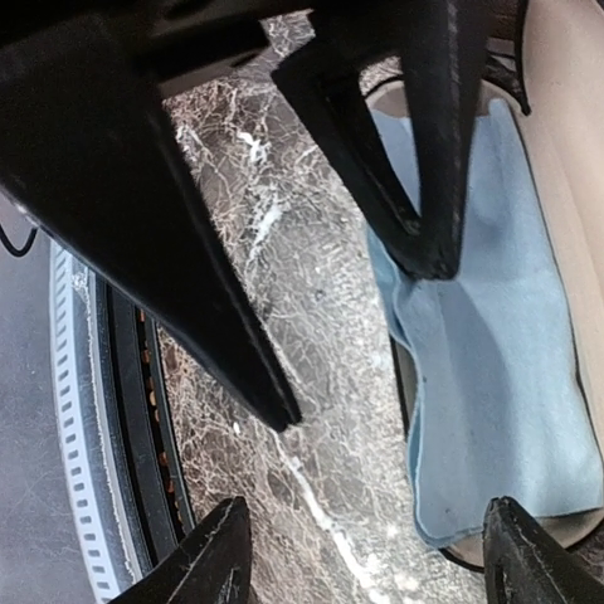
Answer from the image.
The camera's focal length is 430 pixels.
1. What is the forward (approach-axis) distance from the jaw tips to the light blue cloth located at [501, 427] in inches?
1.0
2. to point at the light blue cloth located at [501, 427] how must the gripper move in left right and up down
In inches, please. Positive means right and up.
(1.5, 0.2)
